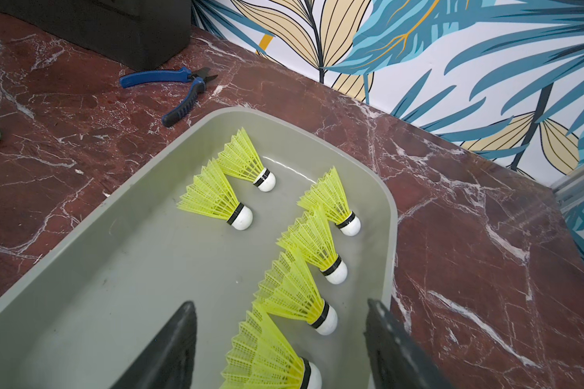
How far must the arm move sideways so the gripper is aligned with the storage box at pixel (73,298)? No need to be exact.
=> left by 18 cm
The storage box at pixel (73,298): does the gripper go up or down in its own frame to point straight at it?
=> down
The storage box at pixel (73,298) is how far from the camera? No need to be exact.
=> 23 cm
